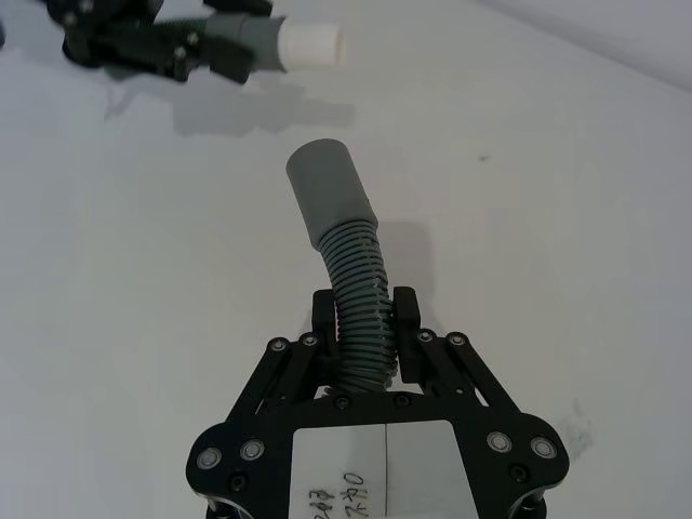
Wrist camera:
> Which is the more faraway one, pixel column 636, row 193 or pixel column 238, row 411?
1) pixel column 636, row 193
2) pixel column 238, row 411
1
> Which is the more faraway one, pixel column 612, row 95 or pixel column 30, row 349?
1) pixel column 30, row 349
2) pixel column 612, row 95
2
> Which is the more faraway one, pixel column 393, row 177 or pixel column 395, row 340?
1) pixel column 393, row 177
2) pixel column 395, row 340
1
